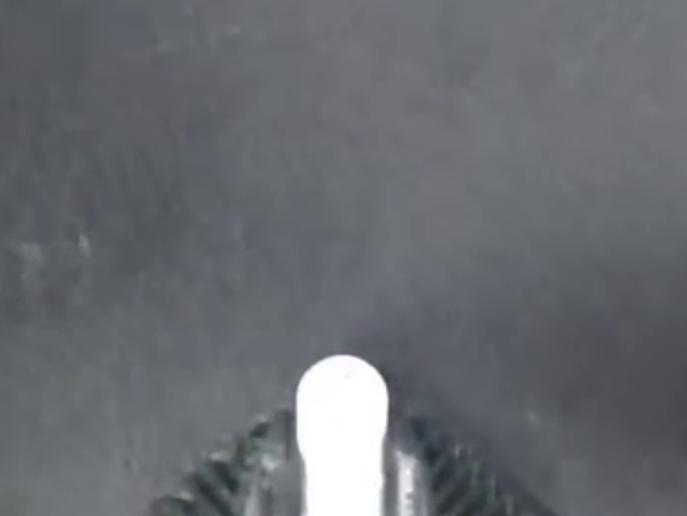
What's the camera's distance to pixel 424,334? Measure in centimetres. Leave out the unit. 12.2
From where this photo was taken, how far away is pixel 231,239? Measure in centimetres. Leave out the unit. 11.9
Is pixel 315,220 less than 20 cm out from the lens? yes
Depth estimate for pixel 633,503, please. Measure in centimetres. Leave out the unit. 13.0
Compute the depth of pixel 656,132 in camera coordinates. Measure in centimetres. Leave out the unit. 10.6
